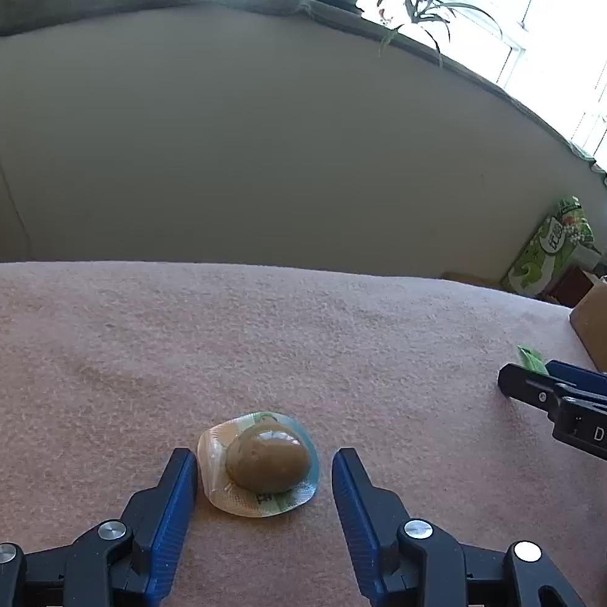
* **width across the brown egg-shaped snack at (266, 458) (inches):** 1.0
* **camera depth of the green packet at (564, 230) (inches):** 24.7
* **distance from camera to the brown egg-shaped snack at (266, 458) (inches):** 4.8
